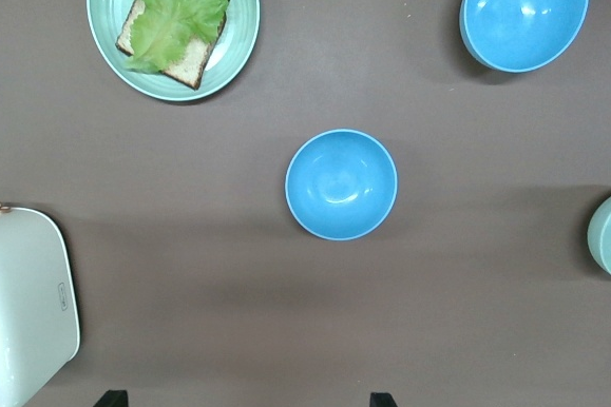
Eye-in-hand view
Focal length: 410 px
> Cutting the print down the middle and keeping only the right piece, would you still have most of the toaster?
no
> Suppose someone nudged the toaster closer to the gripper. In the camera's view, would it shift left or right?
right
